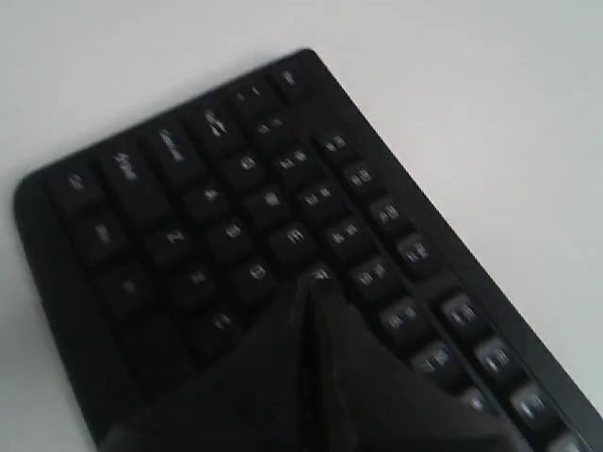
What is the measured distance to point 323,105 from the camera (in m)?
0.20

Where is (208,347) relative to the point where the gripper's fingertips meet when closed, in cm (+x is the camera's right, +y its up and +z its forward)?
(-3.3, -1.4, 3.7)

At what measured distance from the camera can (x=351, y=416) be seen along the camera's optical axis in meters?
0.06

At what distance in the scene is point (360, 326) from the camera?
0.09m

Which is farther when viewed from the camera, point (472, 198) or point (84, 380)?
point (472, 198)

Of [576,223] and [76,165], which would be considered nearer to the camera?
[76,165]

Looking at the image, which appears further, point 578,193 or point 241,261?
point 578,193

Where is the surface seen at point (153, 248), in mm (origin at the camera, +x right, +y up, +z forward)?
(-54, -15, 169)

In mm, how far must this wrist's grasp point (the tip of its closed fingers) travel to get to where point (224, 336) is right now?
49

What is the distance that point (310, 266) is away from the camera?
6.73 inches

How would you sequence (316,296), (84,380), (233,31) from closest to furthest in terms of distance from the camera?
1. (316,296)
2. (84,380)
3. (233,31)

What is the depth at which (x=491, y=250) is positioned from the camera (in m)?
0.20

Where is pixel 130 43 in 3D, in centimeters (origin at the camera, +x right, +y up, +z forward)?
(-8.1, 7.8, 22.4)

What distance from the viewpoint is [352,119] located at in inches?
7.77

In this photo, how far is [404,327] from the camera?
0.537ft

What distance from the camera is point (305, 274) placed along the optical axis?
0.17 m

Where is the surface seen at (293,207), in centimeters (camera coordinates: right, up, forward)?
(-0.3, 0.0, 18.0)

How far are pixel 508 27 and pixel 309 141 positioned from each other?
138 mm

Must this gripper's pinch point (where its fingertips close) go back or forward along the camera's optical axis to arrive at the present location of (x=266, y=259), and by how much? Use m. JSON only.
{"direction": "forward", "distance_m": 0.051}

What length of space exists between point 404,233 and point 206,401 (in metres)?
0.13

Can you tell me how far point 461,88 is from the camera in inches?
9.08

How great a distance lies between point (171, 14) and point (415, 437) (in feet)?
0.76

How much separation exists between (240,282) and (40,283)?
0.07 m

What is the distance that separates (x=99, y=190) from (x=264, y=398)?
138 mm

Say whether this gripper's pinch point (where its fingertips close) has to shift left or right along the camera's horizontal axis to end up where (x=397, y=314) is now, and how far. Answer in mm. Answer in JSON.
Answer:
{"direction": "right", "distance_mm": 33}

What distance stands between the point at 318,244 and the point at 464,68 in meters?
0.13

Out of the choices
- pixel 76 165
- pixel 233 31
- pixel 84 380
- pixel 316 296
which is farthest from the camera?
pixel 233 31
